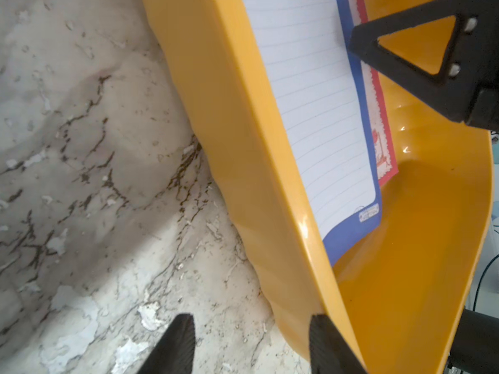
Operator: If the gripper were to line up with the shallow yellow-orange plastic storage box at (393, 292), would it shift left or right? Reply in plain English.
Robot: The side of the gripper that the shallow yellow-orange plastic storage box at (393, 292) is on is the right.
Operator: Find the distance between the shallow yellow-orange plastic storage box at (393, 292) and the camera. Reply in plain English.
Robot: The range from the camera to the shallow yellow-orange plastic storage box at (393, 292) is 19.6 centimetres.
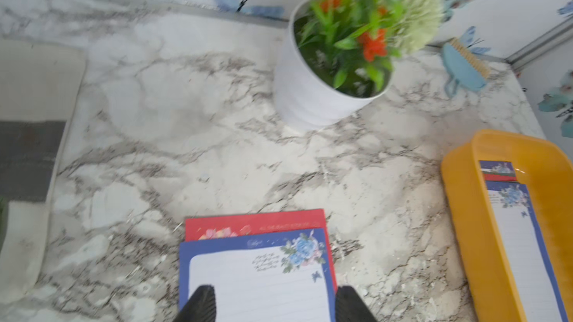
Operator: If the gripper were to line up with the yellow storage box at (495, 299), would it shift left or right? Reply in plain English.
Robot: The side of the gripper that the yellow storage box at (495, 299) is on is the right.
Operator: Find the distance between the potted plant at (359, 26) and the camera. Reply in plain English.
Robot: The range from the camera to the potted plant at (359, 26) is 21.8 centimetres.
